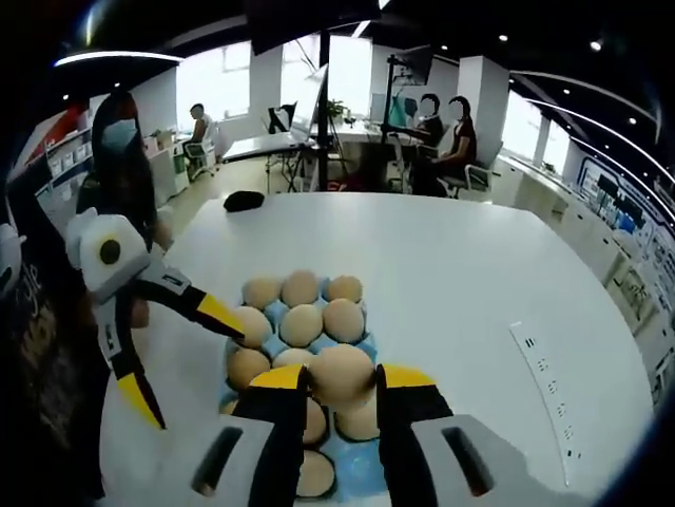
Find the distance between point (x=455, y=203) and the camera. about 23.6 inches
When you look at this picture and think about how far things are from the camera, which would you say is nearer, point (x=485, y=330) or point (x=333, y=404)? point (x=333, y=404)
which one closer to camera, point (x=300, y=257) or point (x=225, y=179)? point (x=300, y=257)
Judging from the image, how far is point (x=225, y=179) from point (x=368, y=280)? about 133.2 inches
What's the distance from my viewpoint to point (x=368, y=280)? about 12.5 inches
